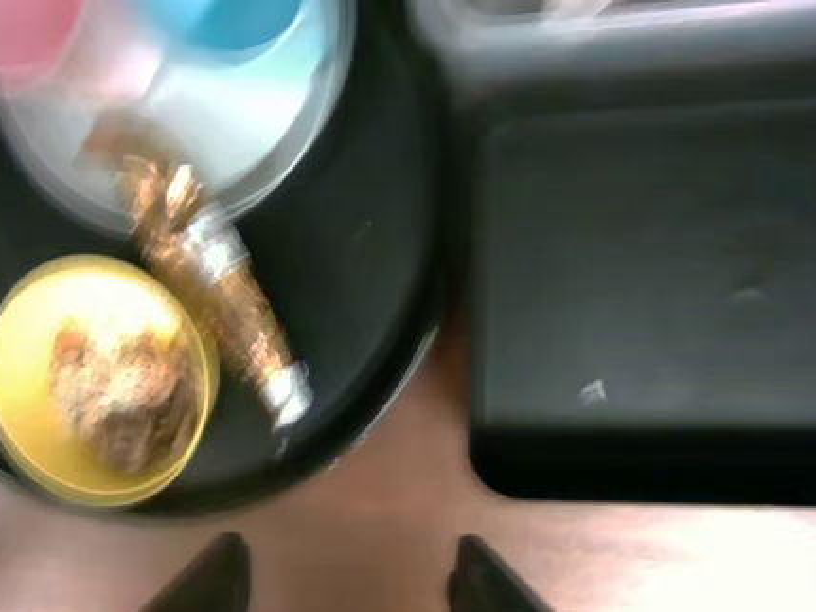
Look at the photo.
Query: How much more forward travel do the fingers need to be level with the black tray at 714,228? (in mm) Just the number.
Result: 216
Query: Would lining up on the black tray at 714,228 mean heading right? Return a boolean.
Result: true
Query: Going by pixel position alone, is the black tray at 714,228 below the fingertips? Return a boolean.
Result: false
